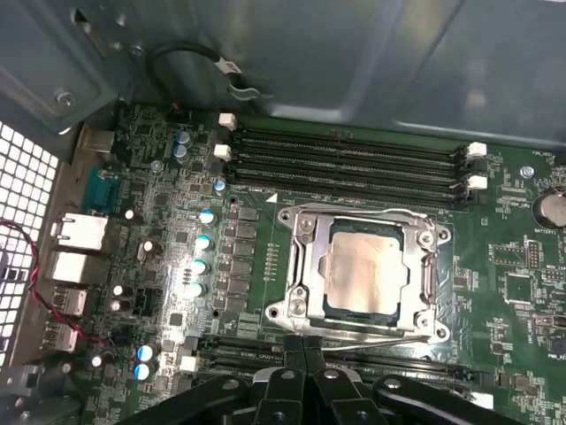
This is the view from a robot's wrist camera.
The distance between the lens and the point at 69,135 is 18 centimeters.
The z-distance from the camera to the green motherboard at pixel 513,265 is 20 centimeters.
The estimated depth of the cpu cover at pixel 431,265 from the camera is 20 centimeters.
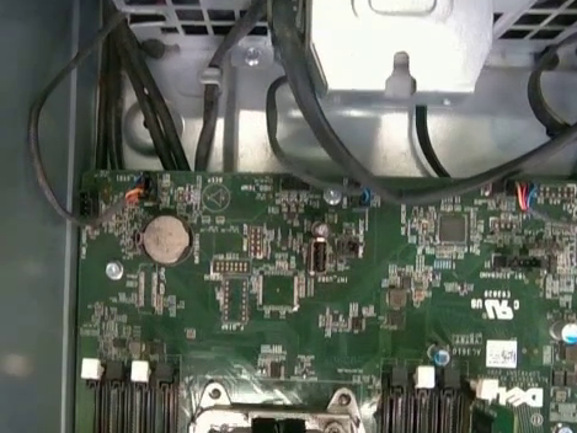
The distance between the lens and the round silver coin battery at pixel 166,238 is 20 centimeters.
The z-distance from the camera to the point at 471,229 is 22 centimeters.
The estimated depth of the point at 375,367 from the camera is 21 centimeters.
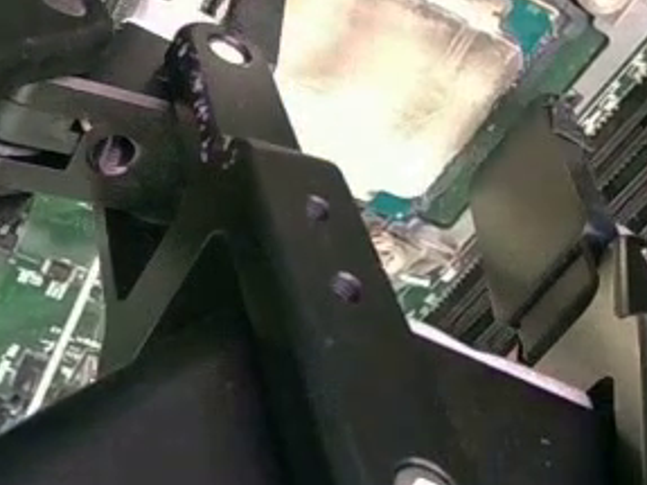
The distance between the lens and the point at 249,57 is 11 centimeters.
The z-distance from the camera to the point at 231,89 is 10 centimeters.
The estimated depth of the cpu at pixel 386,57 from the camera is 15 centimeters.
